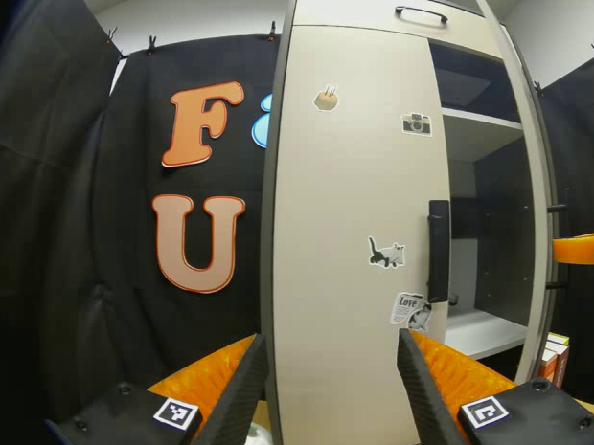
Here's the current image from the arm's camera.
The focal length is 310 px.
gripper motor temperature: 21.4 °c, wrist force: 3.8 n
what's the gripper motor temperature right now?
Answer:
it's 21.4 °c.
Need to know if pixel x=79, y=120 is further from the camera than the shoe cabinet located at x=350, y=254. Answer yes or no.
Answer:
Yes.
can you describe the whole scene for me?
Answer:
a tall, pale cabinet stands in the middle, with a few stickers on its front and some open shelving on the right side. black curtains hang behind it, with big orange letters f and u on the left. the gripper's orange fingers and black parts come in from the bottom.
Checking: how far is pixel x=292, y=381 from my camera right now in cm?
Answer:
It's 39.3 cm away.
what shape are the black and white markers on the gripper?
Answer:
they're square.
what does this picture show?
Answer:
a robot gripper with orange fingers is in front of a tall cream cabinet with stickers on it, with black curtains around it.
